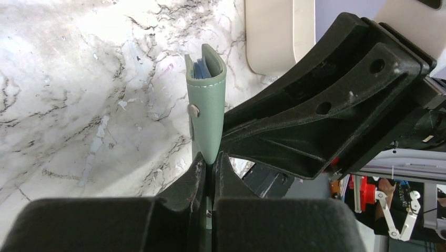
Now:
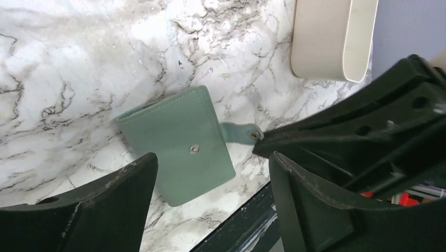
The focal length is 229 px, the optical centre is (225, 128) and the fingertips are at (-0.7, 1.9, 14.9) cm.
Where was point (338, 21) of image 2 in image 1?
[285, 17]
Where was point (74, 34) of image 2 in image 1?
[14, 24]
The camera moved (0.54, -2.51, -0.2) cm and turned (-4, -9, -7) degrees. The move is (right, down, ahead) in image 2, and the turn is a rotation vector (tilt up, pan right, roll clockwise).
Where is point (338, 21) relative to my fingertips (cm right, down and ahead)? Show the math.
In image 1: (285, 17)
Lens distortion: small
Without the rotation = (285, 17) rotated by (4, 9, 7) degrees = (344, 0)
Parallax in y = 0 - 21 = -21 px
Pixels from centre = 0 - 128 = -128 px
Depth = (focal length × move down - pixels from centre × move ahead) / parallax = (229 × (-2.51) - (-128) × (-0.2)) / (-21) = (-574.79 - 25.6) / (-21) = -600.39 / (-21) = 28.6 cm
Right of the camera ≈ 14.4 cm
Down from the camera ≈ -13.6 cm
From the fingertips = (right, down, depth) - fingertips = (14.4, -13.6, 28.6) - (-0.7, 1.9, 14.9) = (15.1, -15.5, 13.7) cm
Between the fingers? no
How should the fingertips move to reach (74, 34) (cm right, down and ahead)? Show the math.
In image 1: (14, 24)
Lens distortion: small
Without the rotation = (14, 24) rotated by (4, 9, 7) degrees = (80, -4)
Parallax in y = -4 - 34 = -38 px
Pixels from centre = -4 - 128 = -132 px
Depth = (focal length × move down - pixels from centre × move ahead) / parallax = (229 × (-2.51) - (-132) × (-0.2)) / (-38) = (-574.79 - 26.4) / (-38) = -601.19 / (-38) = 15.8 cm
Right of the camera ≈ -10.6 cm
Down from the camera ≈ -6.6 cm
From the fingertips = (right, down, depth) - fingertips = (-10.6, -6.6, 15.8) - (-0.7, 1.9, 14.9) = (-9.9, -8.5, 0.9) cm
Between the fingers? no
